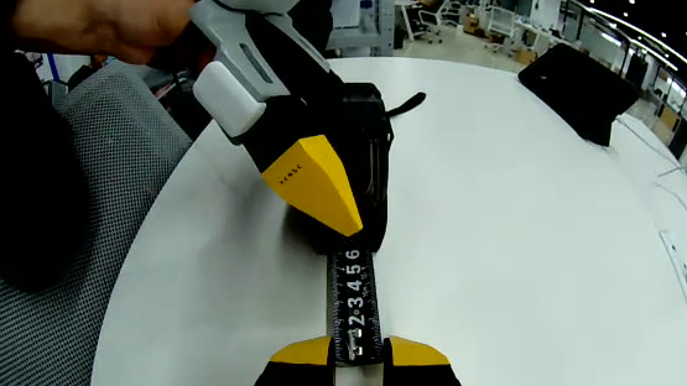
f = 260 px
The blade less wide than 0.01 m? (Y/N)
N
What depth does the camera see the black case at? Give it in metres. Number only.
0.135
